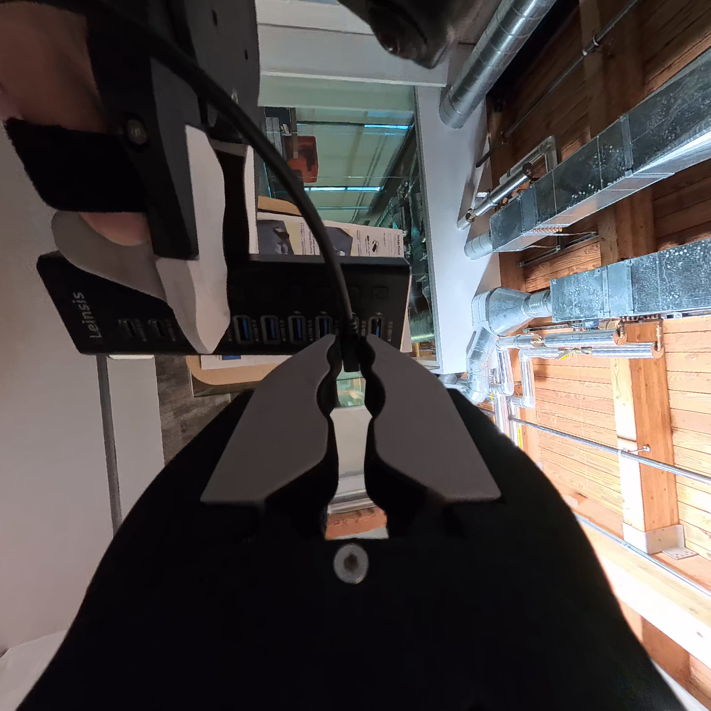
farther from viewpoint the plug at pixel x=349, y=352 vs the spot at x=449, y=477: plug at pixel x=349, y=352
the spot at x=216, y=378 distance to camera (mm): 505
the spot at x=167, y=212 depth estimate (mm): 95
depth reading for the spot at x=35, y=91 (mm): 81
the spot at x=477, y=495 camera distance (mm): 64
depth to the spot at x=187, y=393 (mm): 2602
